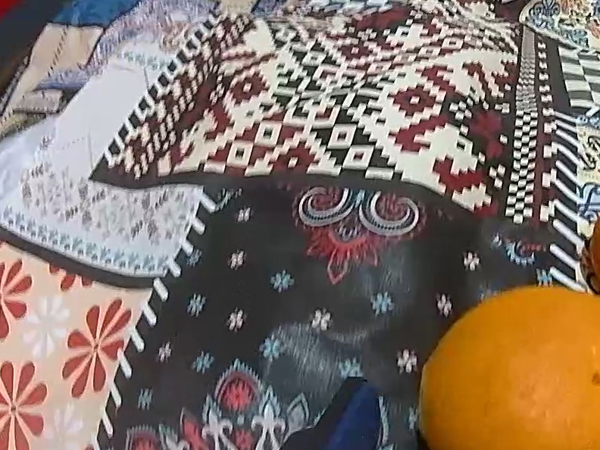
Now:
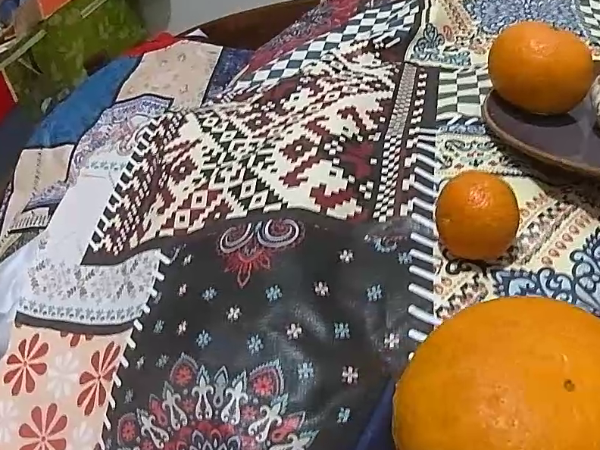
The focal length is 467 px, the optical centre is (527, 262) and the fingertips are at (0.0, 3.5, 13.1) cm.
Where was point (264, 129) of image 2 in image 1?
[363, 61]
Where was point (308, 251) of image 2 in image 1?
[427, 247]
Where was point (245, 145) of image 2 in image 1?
[337, 76]
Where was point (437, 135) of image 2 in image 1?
[578, 126]
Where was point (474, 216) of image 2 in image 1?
out of view
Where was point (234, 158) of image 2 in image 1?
[321, 89]
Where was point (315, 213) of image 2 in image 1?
[438, 195]
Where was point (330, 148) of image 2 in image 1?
[457, 110]
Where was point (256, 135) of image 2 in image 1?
[352, 66]
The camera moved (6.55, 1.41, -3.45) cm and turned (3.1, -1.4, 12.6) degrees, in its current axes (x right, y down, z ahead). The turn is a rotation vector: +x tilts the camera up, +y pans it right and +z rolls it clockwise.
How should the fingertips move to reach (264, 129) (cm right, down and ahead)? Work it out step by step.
Match in image 1: (363, 61)
Lens distortion: too large to triangulate
Depth ≈ 23.7 cm
Right of the camera ≈ -15.6 cm
Down from the camera ≈ -7.9 cm
From the fingertips = (right, down, depth) - fingertips = (-15.6, -7.9, 23.7) - (0.0, 3.5, 13.1) = (-15.6, -11.4, 10.6) cm
If I closed now, would that point be between the fingertips? no
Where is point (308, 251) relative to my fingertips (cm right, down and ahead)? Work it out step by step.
Match in image 1: (427, 247)
Lens distortion: too large to triangulate
Depth ≈ 18.6 cm
Right of the camera ≈ -9.5 cm
Down from the camera ≈ -0.5 cm
From the fingertips = (right, down, depth) - fingertips = (-9.5, -0.5, 18.6) - (0.0, 3.5, 13.1) = (-9.5, -4.0, 5.5) cm
If I closed now, would that point be between the fingertips? no
